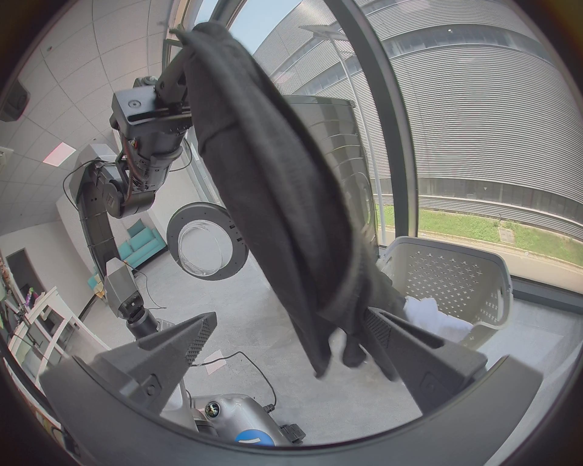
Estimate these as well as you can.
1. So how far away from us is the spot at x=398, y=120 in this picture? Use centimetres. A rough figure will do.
40
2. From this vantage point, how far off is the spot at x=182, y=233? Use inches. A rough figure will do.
29
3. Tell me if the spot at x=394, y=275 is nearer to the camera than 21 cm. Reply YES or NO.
NO.
